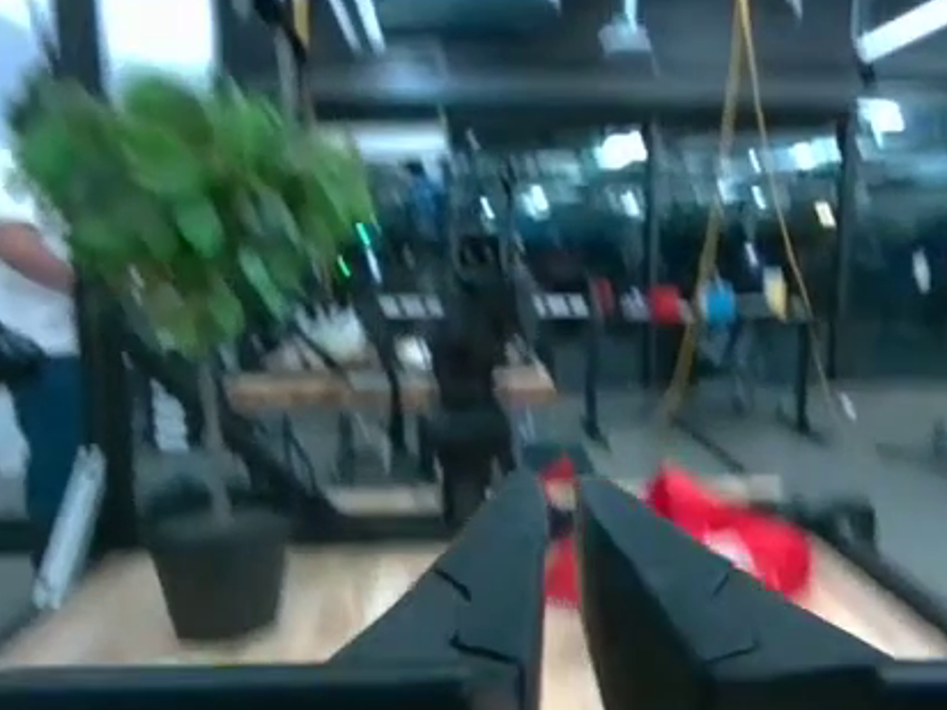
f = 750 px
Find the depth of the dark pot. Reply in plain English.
The dark pot sits 0.552 m from the camera.
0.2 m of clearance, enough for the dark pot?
yes
